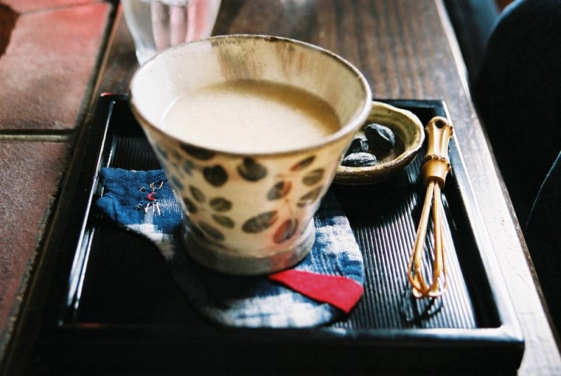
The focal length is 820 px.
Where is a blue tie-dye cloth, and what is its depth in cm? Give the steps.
Location: (224, 290)
Edge pixels: (96, 203), (342, 313)
Size in the image = √((342 - 96)² + (313 - 203)²) = 269 px
Physical size ≈ 13.7 cm
Depth = focal length · physical size / size in the image = 820 · 13.7 / 269 = 41.8 cm
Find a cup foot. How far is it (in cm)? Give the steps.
Location: (245, 262)
Edge pixels: (185, 251), (306, 255)
Size in the image = √((306 - 185)² + (255 - 251)²) = 121 px
Physical size ≈ 6.0 cm
Depth = focal length · physical size / size in the image = 820 · 6.0 / 121 = 40.7 cm
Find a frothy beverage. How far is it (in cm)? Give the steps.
Location: (251, 118)
Edge pixels: (163, 118), (338, 119)
Size in the image = √((338 - 163)² + (119 - 118)²) = 175 px
Physical size ≈ 8.8 cm
Depth = focal length · physical size / size in the image = 820 · 8.8 / 175 = 41.2 cm
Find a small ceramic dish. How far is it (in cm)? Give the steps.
Location: (395, 154)
Edge pixels: (356, 184), (413, 113)
Size in the image = √((413 - 356)² + (184 - 113)²) = 91 px
Physical size ≈ 5.4 cm
Depth = focal length · physical size / size in the image = 820 · 5.4 / 91 = 48.7 cm
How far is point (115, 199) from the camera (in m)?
0.447
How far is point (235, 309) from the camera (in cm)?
38.9
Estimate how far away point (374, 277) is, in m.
0.414
